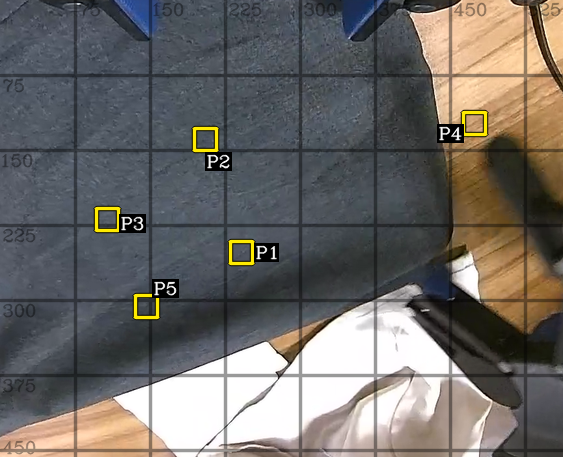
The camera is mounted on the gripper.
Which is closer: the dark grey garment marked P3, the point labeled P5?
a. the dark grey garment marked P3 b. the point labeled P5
a
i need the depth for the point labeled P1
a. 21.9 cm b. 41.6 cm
a
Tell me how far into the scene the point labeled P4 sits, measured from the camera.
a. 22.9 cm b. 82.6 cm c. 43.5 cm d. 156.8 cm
a
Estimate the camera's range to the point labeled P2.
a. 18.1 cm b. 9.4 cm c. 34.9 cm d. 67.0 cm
a
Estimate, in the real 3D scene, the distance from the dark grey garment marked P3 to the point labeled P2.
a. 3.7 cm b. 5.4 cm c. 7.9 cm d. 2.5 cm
b
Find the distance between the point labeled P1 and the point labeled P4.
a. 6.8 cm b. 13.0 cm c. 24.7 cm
b
